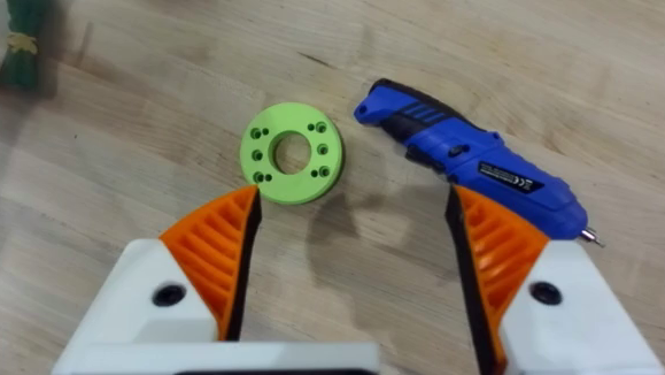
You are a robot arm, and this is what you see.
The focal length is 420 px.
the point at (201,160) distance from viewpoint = 0.385 meters
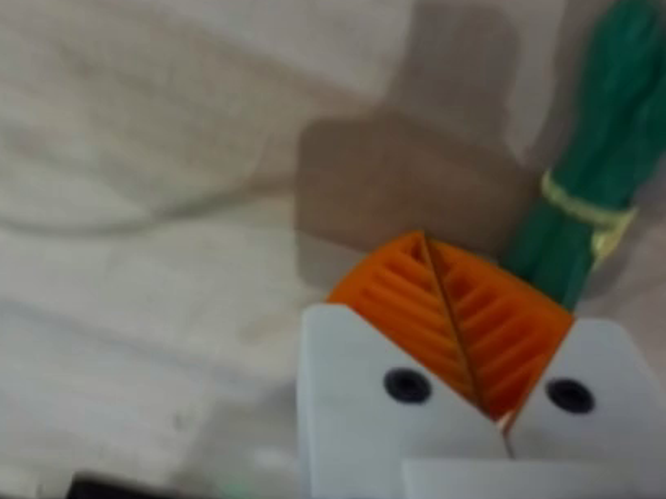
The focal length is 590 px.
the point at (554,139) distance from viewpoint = 0.168 meters
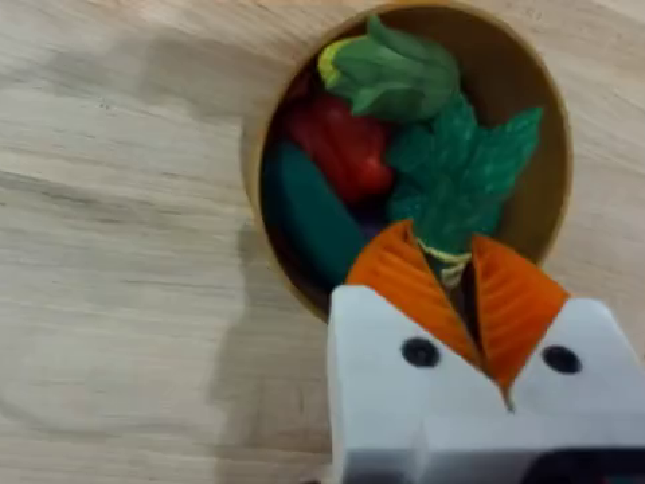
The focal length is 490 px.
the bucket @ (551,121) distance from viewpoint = 0.208 meters
